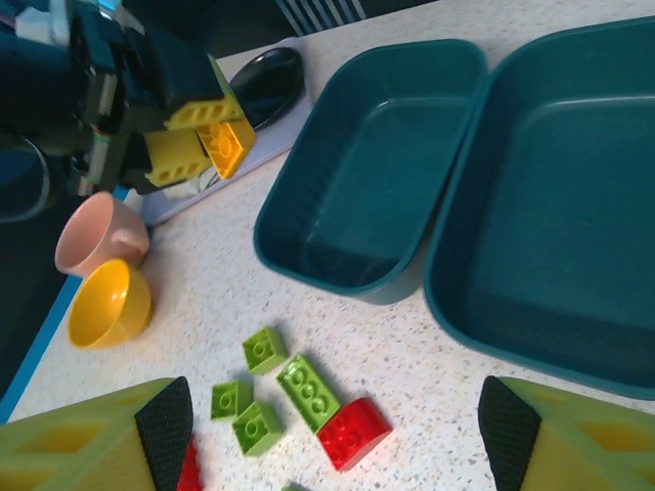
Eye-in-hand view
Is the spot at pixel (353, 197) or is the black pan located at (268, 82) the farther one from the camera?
black pan located at (268, 82)
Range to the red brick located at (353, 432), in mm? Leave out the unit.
295
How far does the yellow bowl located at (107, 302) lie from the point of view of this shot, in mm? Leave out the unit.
515
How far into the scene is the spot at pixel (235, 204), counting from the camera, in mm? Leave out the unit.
510
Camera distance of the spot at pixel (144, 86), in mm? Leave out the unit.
212
